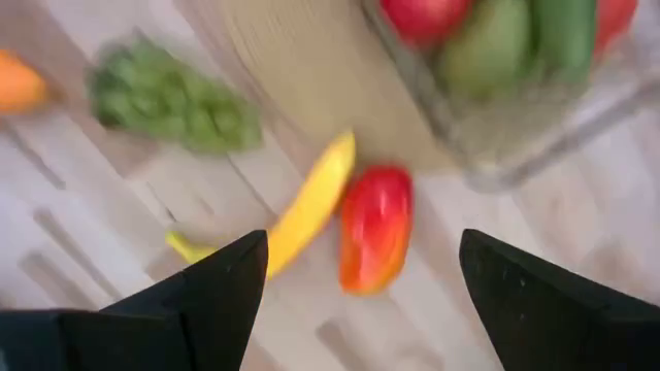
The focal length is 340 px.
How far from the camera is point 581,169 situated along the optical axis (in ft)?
1.068

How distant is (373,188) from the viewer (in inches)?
11.24

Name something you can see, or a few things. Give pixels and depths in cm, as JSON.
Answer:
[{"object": "green grapes", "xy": [169, 100], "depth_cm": 27.0}, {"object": "yellow banana", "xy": [305, 209], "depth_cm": 29.3}, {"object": "red-orange mango", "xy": [375, 227], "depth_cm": 27.8}]

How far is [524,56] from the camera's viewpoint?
24.0 cm

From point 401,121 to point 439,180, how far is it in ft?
0.225

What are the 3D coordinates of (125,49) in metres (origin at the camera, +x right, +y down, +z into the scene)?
(-0.187, -0.124, 0.300)

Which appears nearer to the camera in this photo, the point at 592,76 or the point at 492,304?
the point at 492,304

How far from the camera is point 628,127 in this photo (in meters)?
0.320

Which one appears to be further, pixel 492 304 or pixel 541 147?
pixel 541 147

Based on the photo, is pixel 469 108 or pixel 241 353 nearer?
pixel 241 353

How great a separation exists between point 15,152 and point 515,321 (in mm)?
416

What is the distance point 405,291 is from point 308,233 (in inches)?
4.84

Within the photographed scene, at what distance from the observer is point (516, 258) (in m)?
0.083

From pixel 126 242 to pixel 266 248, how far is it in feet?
0.940

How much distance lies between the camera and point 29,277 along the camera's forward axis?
326 mm

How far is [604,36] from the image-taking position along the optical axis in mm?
235

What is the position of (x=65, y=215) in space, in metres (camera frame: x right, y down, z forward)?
(-0.258, 0.028, 0.320)

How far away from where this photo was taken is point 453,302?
0.340 m
